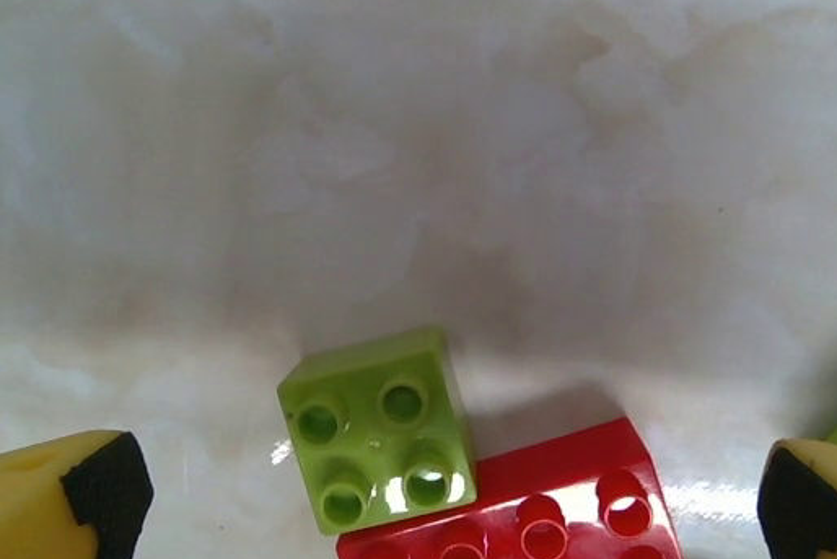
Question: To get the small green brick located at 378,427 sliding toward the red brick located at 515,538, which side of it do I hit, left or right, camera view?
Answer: Left.

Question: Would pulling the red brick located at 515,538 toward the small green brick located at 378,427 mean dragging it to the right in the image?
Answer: No.

